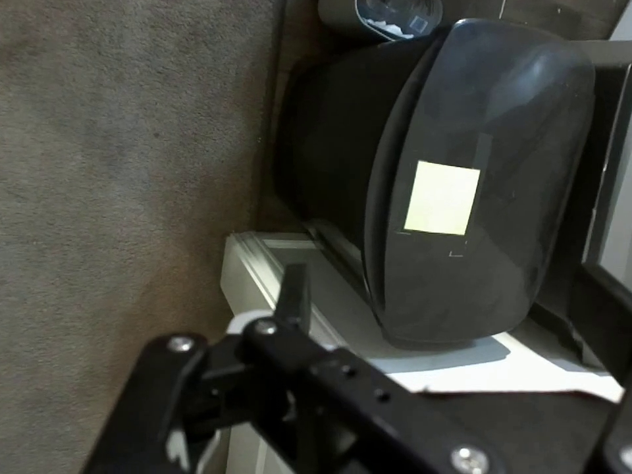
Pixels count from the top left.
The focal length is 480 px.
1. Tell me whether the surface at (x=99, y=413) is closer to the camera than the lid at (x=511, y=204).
Nope.
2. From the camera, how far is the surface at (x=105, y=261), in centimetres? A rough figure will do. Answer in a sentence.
From the lens, the surface at (x=105, y=261) is about 99 cm away.
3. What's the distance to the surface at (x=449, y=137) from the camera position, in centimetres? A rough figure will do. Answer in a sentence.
In this image, the depth of the surface at (x=449, y=137) is roughly 50 cm.
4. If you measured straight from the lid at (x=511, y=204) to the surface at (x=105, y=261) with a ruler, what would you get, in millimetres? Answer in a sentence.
The direct distance between the lid at (x=511, y=204) and the surface at (x=105, y=261) works out to 778 mm.
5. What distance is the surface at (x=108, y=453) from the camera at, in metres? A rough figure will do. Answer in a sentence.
In this image, the depth of the surface at (x=108, y=453) is roughly 0.08 m.
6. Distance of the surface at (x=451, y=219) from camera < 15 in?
Nope.
